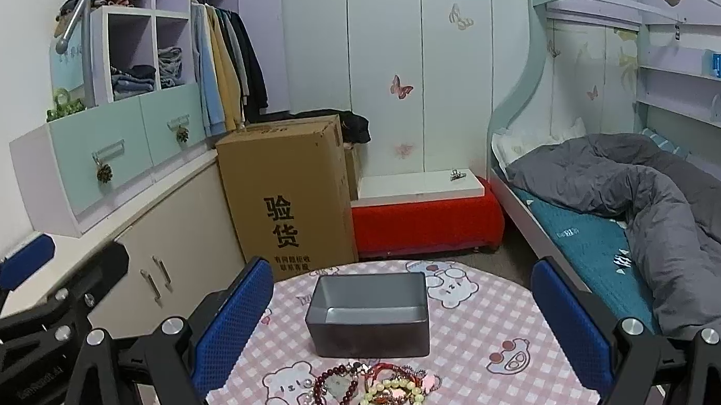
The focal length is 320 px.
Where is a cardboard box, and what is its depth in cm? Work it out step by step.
Position in the image: (351, 151)
Edges: (351, 143), (355, 199)
Span in pixels = √((355 − 351)² + (199 − 143)²) = 56 px
Physical span ≈ 27.1 cm
Distance from the camera = focal length × physical span ÷ span in pixels = 320 × 27.1 ÷ 56 = 154.9 cm
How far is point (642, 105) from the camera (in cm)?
175.1
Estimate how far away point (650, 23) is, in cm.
149.1
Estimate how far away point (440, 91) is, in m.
1.729
